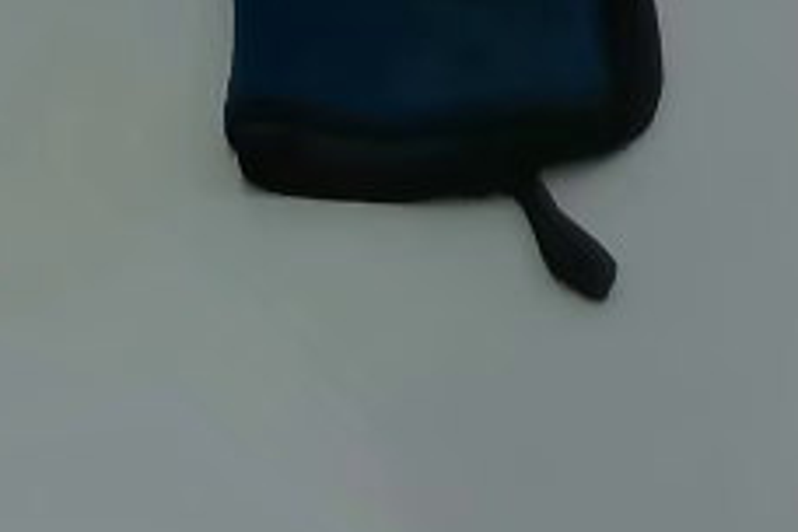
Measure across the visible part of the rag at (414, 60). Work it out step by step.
Actual span ≈ 11.5 cm
Endpoints: (231, 52), (661, 73)
Span in the image = √((661 - 231)² + (73 - 52)²) = 431 px
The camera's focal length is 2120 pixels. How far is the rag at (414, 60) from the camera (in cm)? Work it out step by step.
Depth = focal length × actual span / span in the image = 2120 × 11.5 / 431 = 56.6 cm
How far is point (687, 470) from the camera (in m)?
0.513
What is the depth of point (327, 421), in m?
0.526
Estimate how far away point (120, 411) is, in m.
0.532
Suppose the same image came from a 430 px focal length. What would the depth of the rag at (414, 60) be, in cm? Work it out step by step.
Depth = focal length × actual span / span in the image = 430 × 11.5 / 431 = 11.5 cm
